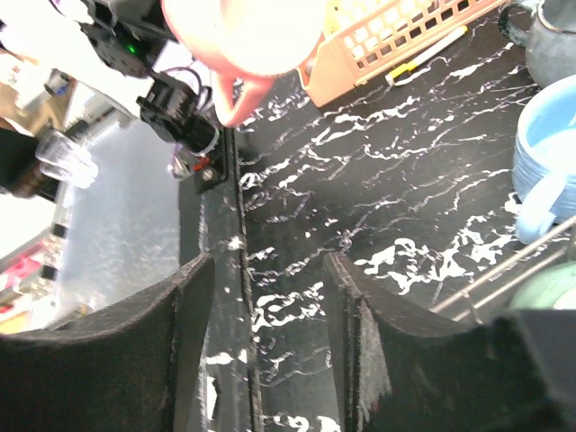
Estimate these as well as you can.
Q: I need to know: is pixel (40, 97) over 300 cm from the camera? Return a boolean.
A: false
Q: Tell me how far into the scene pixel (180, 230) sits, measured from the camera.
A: approximately 59.3 cm
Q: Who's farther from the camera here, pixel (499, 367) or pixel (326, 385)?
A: pixel (326, 385)
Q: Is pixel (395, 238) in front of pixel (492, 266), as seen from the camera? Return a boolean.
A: false
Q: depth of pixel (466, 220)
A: approximately 35.6 cm
